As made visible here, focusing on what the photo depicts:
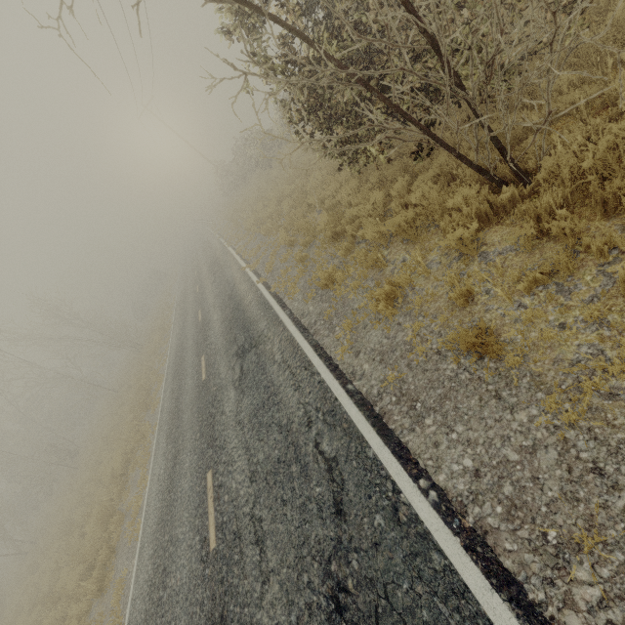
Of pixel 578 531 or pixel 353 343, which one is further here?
pixel 353 343

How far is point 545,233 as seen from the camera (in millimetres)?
4008

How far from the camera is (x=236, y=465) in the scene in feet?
20.9

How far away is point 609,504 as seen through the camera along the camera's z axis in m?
2.43

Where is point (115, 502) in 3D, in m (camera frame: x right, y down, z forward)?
(-8.09, 7.81, 12.85)

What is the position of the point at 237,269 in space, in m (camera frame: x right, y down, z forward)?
(-3.75, -2.18, 15.69)

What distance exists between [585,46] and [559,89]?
537 millimetres

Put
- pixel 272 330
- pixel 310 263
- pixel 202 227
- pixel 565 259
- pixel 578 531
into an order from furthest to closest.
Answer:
pixel 202 227 → pixel 310 263 → pixel 272 330 → pixel 565 259 → pixel 578 531

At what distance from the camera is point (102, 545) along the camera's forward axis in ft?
35.2

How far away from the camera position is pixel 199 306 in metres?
18.0

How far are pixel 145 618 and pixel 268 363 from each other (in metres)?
5.54

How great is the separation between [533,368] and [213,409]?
25.6 feet

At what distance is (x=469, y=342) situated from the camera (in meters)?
3.88

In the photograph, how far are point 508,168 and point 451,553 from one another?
5.10 metres

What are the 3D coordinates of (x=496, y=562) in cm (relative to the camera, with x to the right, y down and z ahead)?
(160, 218, 272)

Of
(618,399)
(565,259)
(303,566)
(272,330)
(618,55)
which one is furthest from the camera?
(272,330)

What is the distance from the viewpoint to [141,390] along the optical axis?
18.4 metres

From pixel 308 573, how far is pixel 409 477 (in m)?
1.81

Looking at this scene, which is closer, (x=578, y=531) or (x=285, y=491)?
(x=578, y=531)

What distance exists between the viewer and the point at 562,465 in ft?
9.04

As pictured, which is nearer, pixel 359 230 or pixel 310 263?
pixel 359 230

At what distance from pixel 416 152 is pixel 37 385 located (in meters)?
31.2

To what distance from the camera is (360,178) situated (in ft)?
31.4
